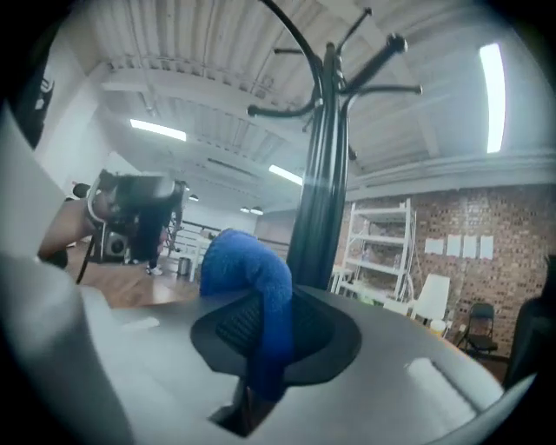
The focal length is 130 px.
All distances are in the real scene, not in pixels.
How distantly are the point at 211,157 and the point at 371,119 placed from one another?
3.933m

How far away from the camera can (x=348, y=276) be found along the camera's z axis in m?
2.511

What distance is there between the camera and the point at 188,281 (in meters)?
1.978

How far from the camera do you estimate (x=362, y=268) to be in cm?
238.0

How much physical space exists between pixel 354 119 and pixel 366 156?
94.6cm

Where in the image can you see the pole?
(317, 209)

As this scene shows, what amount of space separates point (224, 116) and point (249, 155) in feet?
4.324

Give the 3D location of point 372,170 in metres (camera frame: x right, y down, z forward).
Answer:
(2.109, -1.127, 2.575)

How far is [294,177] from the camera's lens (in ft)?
8.817

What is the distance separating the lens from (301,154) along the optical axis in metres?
2.752

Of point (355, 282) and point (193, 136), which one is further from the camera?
point (193, 136)

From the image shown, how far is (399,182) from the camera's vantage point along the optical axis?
2.035m

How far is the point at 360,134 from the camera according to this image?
1741 millimetres

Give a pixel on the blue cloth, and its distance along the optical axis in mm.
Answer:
[274,302], 80 mm

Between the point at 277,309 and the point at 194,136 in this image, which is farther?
the point at 194,136

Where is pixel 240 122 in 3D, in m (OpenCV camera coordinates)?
(-0.780, -1.850, 2.092)

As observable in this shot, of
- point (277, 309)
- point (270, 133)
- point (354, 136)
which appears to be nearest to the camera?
point (277, 309)

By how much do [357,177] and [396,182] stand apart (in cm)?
82.8

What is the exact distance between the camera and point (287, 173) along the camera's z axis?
8.488 ft
